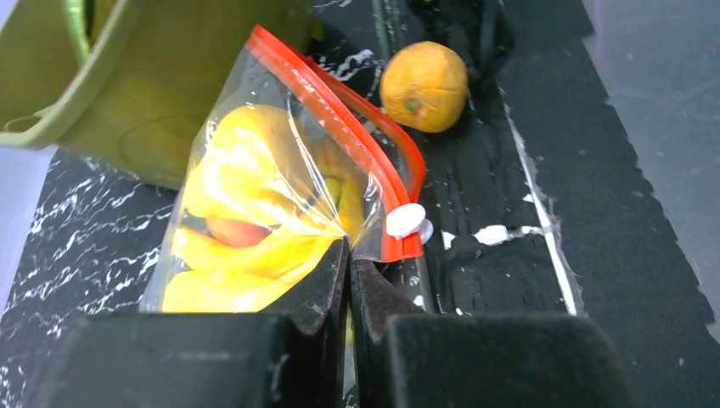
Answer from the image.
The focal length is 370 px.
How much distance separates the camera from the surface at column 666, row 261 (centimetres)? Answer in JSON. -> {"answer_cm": 17.8}
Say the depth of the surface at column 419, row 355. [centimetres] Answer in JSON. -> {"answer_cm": 3.2}
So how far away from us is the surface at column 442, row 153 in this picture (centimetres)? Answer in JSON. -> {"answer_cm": 26.6}
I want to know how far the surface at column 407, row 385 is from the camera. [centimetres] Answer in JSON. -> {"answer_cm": 3.1}
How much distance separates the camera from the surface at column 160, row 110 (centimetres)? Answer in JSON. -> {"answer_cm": 25.2}
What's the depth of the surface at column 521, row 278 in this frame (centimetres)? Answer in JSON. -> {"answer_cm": 21.2}
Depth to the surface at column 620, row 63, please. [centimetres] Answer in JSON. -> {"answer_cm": 22.0}
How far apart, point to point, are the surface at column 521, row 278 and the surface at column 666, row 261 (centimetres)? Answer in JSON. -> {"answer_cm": 6.7}
